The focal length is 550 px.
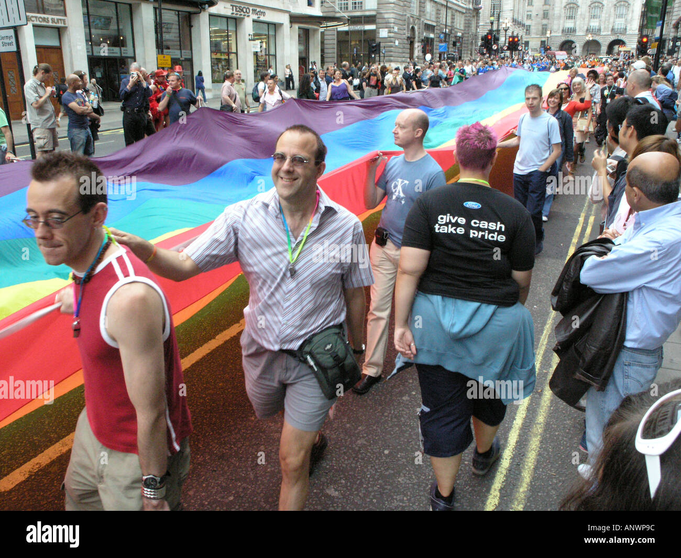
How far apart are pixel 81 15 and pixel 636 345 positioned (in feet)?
92.6

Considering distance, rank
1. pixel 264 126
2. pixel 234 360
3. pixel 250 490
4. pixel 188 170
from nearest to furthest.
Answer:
pixel 250 490
pixel 234 360
pixel 188 170
pixel 264 126

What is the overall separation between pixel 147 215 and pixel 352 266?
2620 millimetres

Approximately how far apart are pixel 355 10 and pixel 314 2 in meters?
11.2

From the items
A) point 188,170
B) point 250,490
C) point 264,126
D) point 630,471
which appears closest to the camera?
point 630,471

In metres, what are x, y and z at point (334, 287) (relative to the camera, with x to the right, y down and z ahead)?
(-0.03, 0.05, 2.83)

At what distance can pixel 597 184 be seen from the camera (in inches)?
183

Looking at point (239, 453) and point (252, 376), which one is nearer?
point (252, 376)

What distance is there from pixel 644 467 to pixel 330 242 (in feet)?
6.26

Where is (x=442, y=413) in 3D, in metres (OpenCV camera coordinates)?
(0.56, 0.73, 2.99)

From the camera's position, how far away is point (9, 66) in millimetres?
22000

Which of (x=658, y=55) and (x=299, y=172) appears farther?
(x=658, y=55)

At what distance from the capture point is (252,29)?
36375 millimetres

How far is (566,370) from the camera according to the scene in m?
3.16

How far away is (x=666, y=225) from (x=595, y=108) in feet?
54.5

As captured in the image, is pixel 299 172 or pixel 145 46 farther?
pixel 145 46

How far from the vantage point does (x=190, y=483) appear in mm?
3369

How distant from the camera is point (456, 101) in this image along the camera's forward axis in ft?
42.2

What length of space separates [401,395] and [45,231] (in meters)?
3.13

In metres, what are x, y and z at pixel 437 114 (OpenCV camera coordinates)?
(2.04, -3.46, 11.55)

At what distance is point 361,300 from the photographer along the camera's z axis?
304 centimetres

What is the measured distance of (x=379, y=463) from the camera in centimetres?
354

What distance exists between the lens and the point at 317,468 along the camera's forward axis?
351 cm
